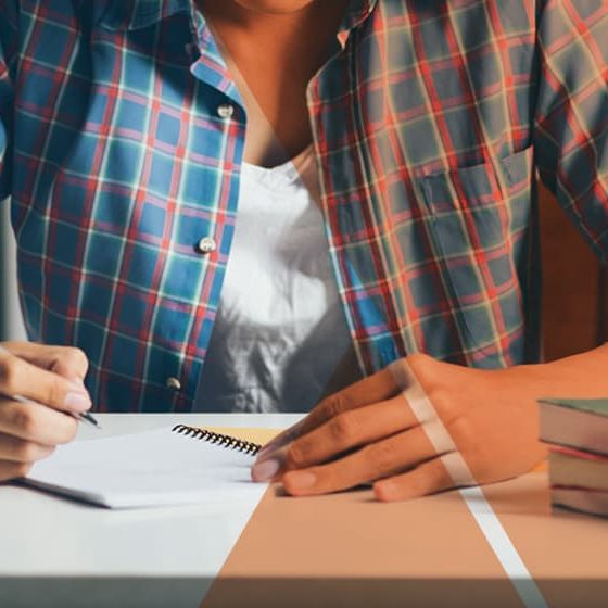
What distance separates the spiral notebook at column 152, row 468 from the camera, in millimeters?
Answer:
1041 millimeters
